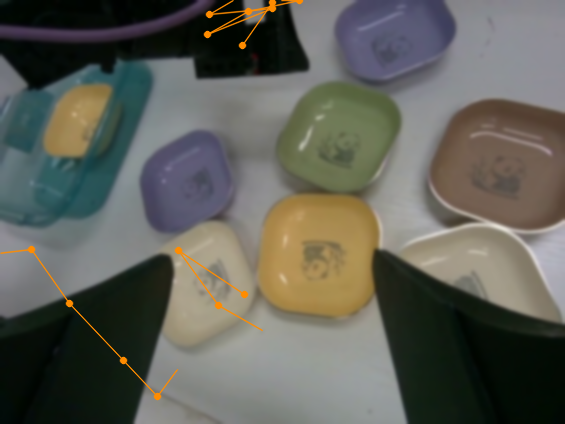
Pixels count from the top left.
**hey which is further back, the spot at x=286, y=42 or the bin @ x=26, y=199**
The bin @ x=26, y=199.

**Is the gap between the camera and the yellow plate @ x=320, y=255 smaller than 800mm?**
Yes.

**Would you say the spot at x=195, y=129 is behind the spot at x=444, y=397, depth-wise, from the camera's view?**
Yes.

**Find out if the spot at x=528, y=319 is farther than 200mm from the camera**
No.

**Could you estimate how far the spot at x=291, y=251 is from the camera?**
Around 444mm.

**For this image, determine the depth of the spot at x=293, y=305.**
Around 418mm.

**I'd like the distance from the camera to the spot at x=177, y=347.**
Around 462mm.

